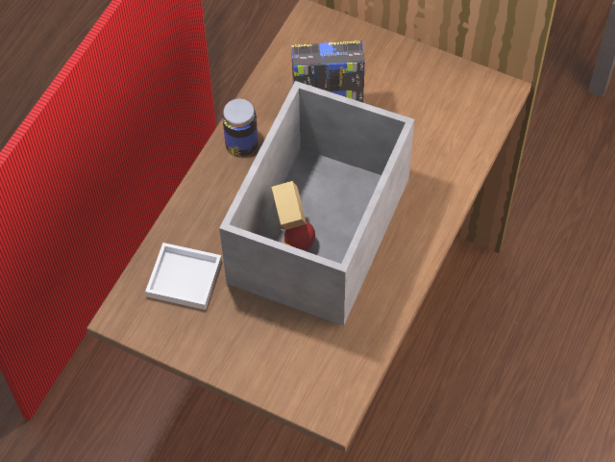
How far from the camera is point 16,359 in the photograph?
3225 millimetres

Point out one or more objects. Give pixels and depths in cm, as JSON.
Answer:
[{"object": "tray", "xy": [184, 276], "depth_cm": 279.8}, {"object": "box", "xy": [288, 205], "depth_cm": 272.6}]

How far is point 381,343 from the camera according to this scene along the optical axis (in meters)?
2.718

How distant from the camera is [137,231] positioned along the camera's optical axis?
363.5 cm

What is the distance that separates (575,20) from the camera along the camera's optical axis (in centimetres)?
410.5

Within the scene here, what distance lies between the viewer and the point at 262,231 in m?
2.853

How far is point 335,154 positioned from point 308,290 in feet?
1.258

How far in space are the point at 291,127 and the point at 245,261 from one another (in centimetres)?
32.5

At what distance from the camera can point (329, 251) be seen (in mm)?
2826

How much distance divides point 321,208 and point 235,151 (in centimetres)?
22.9

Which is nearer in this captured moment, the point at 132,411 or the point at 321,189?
the point at 321,189

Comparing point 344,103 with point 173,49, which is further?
point 173,49

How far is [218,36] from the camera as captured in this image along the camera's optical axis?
13.414 feet

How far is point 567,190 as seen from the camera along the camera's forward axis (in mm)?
3791

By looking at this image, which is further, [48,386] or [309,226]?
[48,386]

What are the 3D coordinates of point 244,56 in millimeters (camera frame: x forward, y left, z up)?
(4048, 188, 520)

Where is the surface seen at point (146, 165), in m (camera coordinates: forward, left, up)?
(3.508, 0.416, 0.170)

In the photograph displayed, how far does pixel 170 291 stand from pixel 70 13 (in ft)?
5.345
